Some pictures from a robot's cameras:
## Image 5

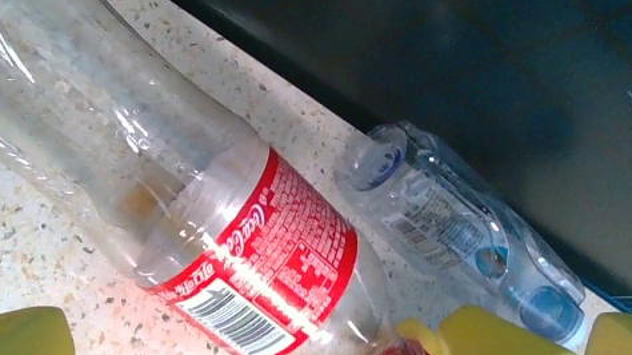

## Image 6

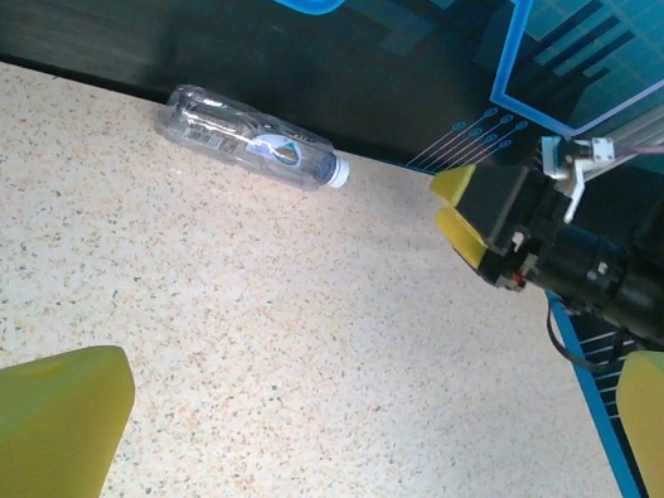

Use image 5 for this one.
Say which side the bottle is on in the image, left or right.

left

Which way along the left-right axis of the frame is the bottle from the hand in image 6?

left

